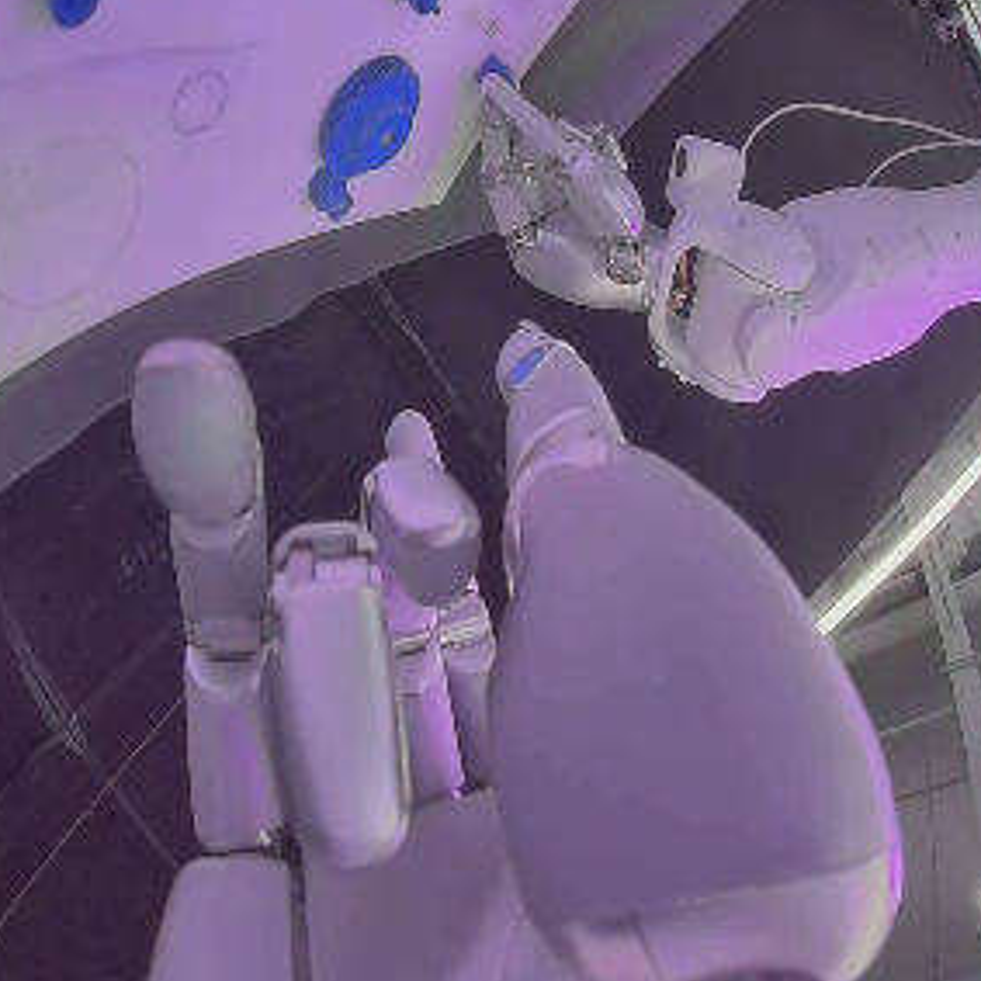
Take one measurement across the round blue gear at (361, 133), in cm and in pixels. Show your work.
Real size ≈ 5.7 cm
Edges: (340, 176), (398, 61)
Apparent size = √((398 − 340)² + (176 − 61)²) = 129 px
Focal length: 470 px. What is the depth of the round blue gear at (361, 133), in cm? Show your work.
Distance = focal length × real size / apparent size = 470 × 5.7 / 129 = 20.8 cm
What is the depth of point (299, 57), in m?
0.143
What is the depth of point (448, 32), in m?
0.202
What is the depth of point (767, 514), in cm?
110.8
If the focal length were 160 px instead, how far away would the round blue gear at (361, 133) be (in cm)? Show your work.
Distance = focal length × real size / apparent size = 160 × 5.7 / 129 = 7.1 cm
